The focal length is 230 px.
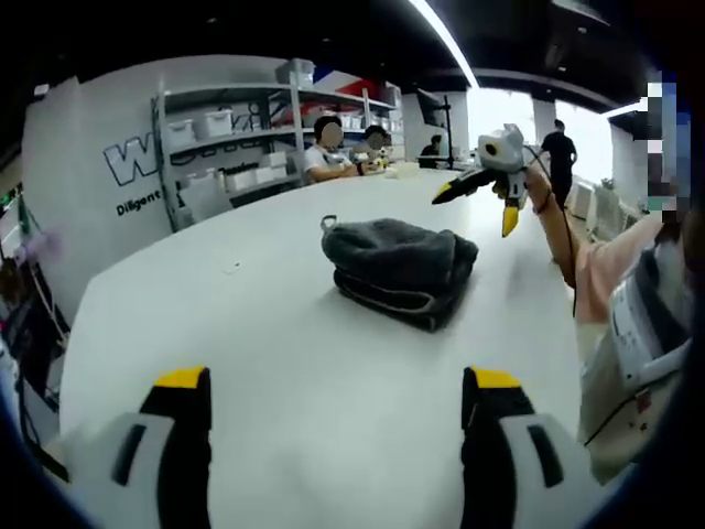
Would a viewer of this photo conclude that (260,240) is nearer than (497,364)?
No

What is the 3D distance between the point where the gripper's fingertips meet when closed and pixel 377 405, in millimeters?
96

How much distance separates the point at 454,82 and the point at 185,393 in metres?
6.587

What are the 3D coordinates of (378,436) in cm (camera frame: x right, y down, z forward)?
(2.6, 14.1, 14.8)

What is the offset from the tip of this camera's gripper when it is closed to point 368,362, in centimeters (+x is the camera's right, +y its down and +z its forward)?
(2.6, 5.0, 9.7)

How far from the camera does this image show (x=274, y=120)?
2.598 metres

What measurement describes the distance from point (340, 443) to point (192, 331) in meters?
0.255

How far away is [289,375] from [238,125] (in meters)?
3.007

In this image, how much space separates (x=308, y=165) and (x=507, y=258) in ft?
5.074

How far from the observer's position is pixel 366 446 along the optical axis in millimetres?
141

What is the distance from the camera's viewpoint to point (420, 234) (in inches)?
13.31

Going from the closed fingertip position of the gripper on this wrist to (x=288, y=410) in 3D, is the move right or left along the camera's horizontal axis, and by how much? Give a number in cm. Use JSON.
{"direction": "left", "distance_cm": 5.0}

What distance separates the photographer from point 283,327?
0.904 feet

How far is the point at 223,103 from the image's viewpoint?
77.11 inches

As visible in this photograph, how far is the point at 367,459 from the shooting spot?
0.131m

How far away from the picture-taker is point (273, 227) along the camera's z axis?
0.632 metres

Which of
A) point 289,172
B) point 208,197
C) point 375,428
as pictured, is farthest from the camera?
point 289,172

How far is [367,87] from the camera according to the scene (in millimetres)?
4036

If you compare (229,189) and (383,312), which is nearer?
(383,312)

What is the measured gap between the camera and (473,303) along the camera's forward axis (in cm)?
27.8

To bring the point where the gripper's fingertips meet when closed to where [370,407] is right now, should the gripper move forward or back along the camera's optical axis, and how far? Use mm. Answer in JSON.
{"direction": "forward", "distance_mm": 51}

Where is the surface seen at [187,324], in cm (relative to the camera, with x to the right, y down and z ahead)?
(-23.9, 9.2, 28.2)

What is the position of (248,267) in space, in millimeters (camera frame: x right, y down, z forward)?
(-192, 7, 429)

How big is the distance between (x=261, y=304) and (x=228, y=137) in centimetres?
199.2

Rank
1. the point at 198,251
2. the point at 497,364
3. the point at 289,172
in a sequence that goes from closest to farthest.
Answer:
the point at 497,364, the point at 198,251, the point at 289,172

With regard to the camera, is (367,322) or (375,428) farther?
(367,322)

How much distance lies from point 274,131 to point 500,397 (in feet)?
8.384
